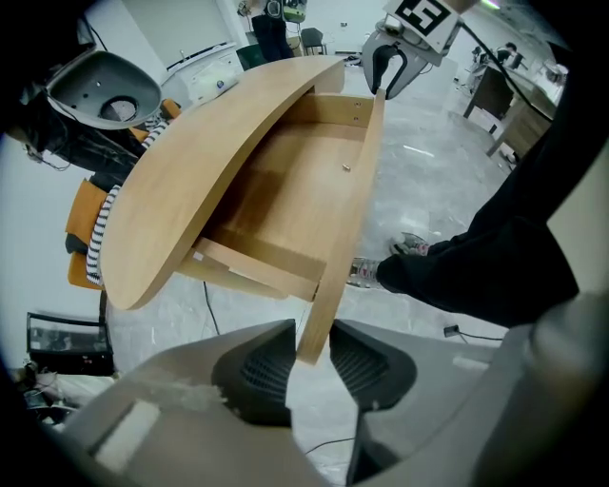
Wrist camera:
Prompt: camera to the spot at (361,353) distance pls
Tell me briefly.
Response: Estimated at 6.7cm.

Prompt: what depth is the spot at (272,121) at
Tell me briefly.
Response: Estimated at 14.5cm.

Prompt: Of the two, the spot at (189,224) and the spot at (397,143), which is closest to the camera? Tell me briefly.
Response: It looks like the spot at (189,224) is nearer.

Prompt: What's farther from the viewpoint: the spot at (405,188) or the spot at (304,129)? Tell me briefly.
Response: It would be the spot at (405,188).

